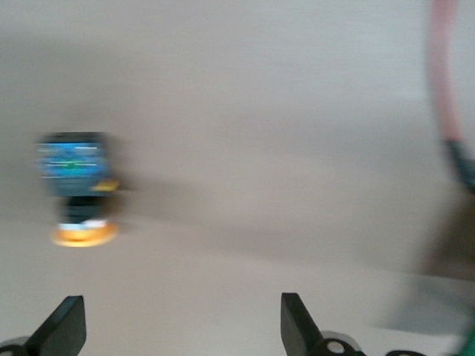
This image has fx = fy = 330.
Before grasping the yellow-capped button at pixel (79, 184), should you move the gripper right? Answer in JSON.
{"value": false}
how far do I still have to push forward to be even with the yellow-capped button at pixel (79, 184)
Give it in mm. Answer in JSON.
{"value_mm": 64}
